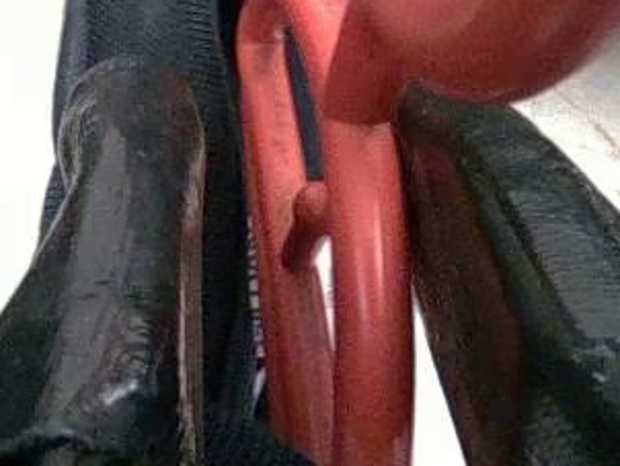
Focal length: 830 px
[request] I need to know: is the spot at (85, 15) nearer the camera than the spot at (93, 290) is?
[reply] nope
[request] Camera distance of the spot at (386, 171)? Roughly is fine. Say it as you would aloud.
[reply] eight centimetres
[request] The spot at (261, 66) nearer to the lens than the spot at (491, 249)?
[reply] nope
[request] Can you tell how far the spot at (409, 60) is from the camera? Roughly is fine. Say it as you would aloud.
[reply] six centimetres
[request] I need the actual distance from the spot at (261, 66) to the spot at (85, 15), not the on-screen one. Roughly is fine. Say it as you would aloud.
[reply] four centimetres
